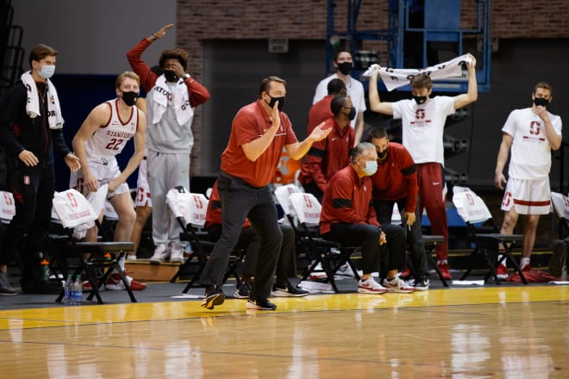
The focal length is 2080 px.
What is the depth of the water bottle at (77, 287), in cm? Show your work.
Opposite edges: (77, 275), (77, 303)
Actual span: about 23.1 cm
Span in pixels = 303 - 275 = 28 px
Depth = focal length * actual span / span in pixels = 2080 * 23.1 / 28 = 1716.0 cm
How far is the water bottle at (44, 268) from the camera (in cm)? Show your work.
Opposite edges: (44, 257), (45, 281)
Actual span: about 21.4 cm
Span in pixels = sqrt((45 - 44)^2 + (281 - 257)^2) = 24 px
Depth = focal length * actual span / span in pixels = 2080 * 21.4 / 24 = 1854.7 cm
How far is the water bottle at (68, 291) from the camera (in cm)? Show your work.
Opposite edges: (68, 275), (67, 304)
Actual span: about 24.0 cm
Span in pixels = sqrt((68 - 67)^2 + (304 - 275)^2) = 29 px
Depth = focal length * actual span / span in pixels = 2080 * 24.0 / 29 = 1721.4 cm
